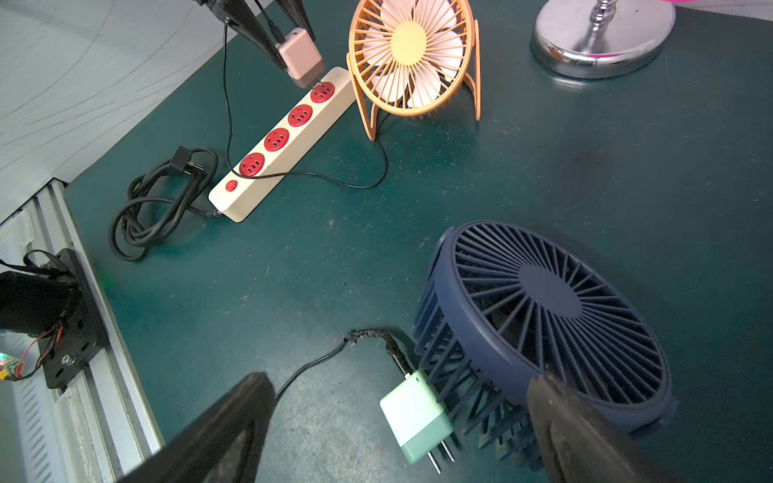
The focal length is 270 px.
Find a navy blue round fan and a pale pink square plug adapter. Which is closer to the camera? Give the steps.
Navy blue round fan: at (548, 301), depth ≈ 16.2 cm
Pale pink square plug adapter: at (300, 58), depth ≈ 30.6 cm
Depths: 16.2 < 30.6
Closer: navy blue round fan
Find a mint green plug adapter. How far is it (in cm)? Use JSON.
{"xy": [416, 417], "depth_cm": 20.4}
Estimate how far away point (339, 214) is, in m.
0.333
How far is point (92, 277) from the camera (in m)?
0.384
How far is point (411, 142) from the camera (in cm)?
35.6
